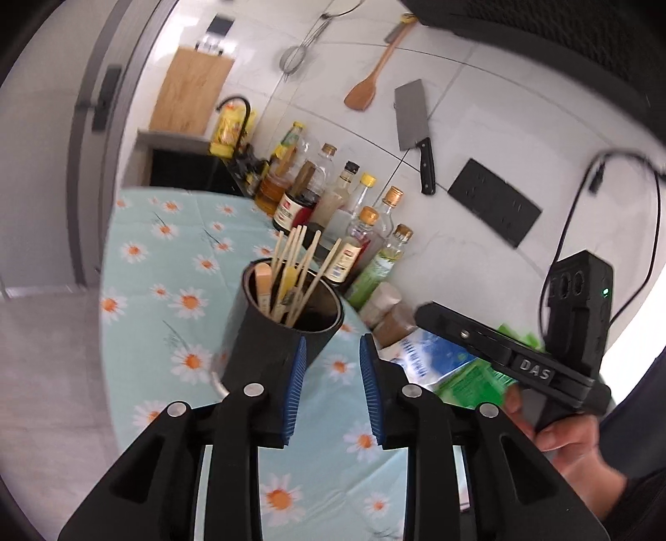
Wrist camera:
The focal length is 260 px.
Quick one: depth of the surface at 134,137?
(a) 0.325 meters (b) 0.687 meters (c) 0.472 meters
(b)
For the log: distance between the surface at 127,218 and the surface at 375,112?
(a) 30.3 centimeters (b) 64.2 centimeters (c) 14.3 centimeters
(b)
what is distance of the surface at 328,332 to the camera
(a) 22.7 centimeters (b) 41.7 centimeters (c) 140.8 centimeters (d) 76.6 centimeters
(a)
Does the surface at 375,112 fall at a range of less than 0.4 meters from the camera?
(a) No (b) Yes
(a)
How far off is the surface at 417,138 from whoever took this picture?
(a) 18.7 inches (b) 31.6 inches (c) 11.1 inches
(a)
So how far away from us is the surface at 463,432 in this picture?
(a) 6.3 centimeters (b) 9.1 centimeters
(a)
